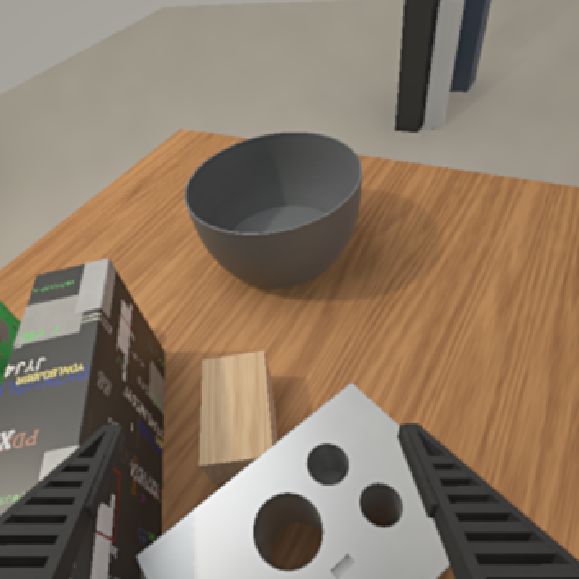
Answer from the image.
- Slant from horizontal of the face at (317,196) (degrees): 66°
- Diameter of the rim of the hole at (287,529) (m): 0.041 m
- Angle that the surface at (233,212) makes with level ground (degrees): 66°
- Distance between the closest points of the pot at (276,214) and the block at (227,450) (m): 0.092 m
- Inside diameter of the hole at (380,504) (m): 0.024 m
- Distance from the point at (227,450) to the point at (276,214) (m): 0.329 m
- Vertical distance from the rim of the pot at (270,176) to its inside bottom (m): 0.090 m
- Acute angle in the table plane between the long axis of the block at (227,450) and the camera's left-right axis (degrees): 83°
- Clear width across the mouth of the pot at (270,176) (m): 0.183 m
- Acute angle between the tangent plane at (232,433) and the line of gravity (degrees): 90°
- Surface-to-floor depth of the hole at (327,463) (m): 0.049 m
